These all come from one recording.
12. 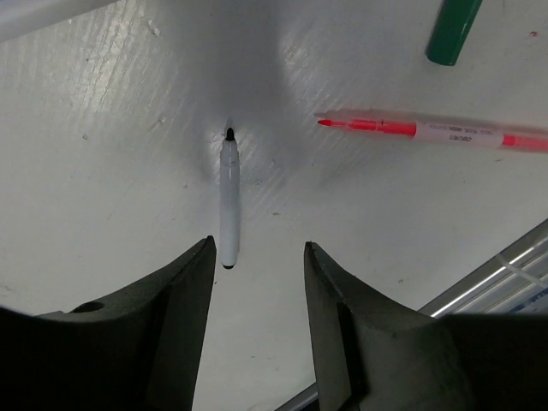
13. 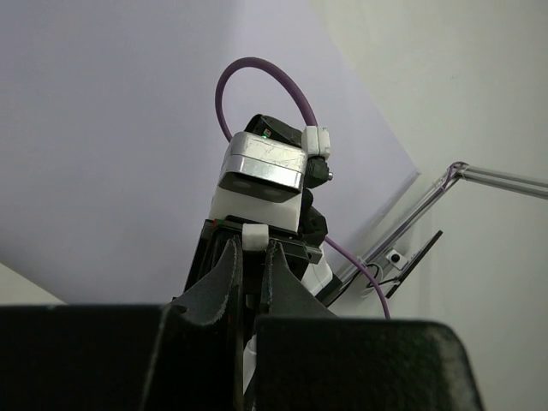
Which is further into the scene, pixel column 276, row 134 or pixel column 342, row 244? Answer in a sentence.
For pixel column 276, row 134 versus pixel column 342, row 244, the deeper object is pixel column 342, row 244.
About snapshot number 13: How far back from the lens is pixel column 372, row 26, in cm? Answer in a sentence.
Relative to the camera, pixel column 372, row 26 sits at a depth of 87.8 cm.
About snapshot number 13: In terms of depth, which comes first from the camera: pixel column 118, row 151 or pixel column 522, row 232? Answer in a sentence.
Looking at pixel column 118, row 151 and pixel column 522, row 232, the camera sits closer to pixel column 118, row 151.
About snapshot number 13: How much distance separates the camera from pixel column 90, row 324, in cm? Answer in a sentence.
From the lens, pixel column 90, row 324 is about 3.3 cm away.
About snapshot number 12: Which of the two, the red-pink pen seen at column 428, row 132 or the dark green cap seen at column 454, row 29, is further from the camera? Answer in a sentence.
Depth comparison of the red-pink pen seen at column 428, row 132 and the dark green cap seen at column 454, row 29: the farther is the red-pink pen.
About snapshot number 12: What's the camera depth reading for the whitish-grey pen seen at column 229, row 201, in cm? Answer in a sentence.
Looking through the camera, the whitish-grey pen seen at column 229, row 201 is about 17.6 cm away.
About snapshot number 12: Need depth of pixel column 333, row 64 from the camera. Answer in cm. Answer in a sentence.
The scene depth at pixel column 333, row 64 is 13.8 cm.
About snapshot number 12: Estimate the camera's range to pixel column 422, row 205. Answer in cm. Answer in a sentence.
From where the picture was taken, pixel column 422, row 205 is about 19.7 cm away.
